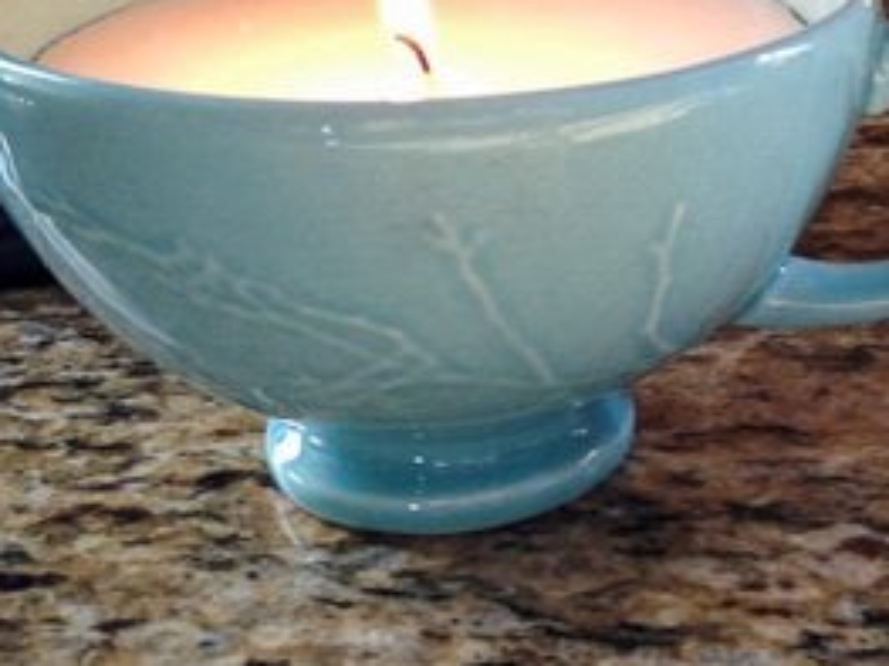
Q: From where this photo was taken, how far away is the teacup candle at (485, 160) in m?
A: 0.396 m.
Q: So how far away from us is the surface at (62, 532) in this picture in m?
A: 0.457 m.
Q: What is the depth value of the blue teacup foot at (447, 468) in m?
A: 0.453 m.
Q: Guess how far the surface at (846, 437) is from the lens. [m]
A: 0.479 m.
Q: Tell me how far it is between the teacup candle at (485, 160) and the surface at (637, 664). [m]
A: 0.072 m.
